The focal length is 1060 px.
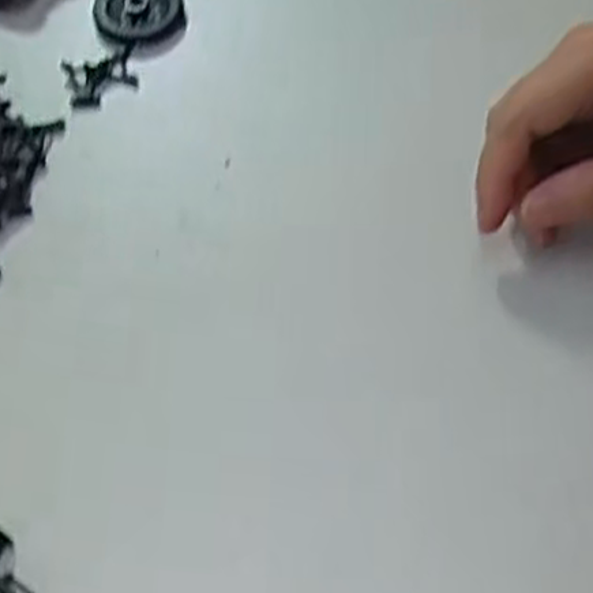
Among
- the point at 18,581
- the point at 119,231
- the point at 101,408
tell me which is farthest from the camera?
the point at 119,231

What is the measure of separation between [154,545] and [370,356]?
0.096 meters

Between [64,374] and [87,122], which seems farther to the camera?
[87,122]

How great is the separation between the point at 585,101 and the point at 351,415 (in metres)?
0.129

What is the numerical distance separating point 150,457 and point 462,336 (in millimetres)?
114

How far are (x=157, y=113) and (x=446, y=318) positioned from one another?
0.150 metres

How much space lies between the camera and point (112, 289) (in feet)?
1.260

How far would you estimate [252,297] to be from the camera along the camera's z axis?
14.95 inches

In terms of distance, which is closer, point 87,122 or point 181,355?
point 181,355

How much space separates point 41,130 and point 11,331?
0.295ft

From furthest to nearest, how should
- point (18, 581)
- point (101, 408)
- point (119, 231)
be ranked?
point (119, 231) → point (101, 408) → point (18, 581)

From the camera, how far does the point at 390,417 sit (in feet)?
1.169

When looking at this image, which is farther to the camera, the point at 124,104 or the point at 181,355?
the point at 124,104

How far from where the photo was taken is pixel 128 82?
43.5 centimetres

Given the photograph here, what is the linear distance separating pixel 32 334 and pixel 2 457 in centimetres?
5.0

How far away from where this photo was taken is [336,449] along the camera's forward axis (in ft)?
1.166

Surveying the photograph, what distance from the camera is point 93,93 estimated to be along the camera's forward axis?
431 millimetres

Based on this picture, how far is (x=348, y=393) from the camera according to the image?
1.177 ft

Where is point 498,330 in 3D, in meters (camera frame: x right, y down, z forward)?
(0.069, 0.012, 0.368)

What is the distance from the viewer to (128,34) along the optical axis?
43.8 cm

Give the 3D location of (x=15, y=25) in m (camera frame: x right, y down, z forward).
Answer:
(-0.120, -0.116, 0.449)

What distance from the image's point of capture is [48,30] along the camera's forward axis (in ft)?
1.462

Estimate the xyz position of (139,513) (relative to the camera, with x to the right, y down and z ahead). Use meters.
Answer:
(-0.050, 0.070, 0.340)
